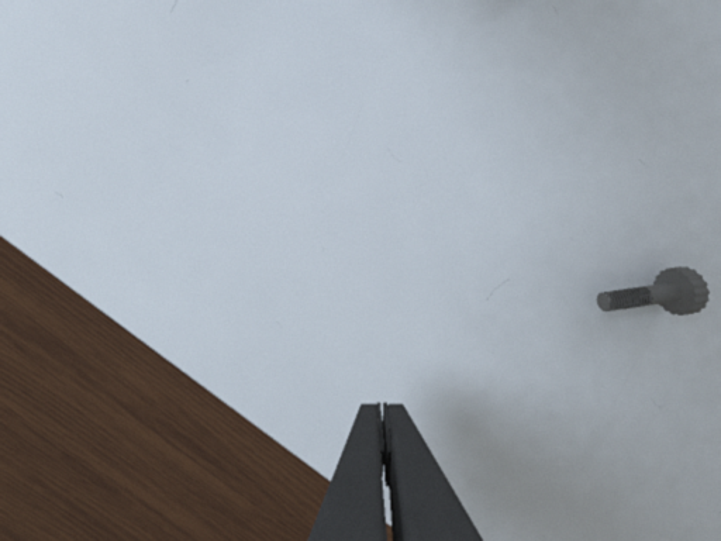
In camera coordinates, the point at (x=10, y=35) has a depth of 6.3 in.
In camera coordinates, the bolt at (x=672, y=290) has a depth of 7.0 in.
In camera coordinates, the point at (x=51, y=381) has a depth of 41.6 in.
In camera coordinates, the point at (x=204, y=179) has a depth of 6.8 in.
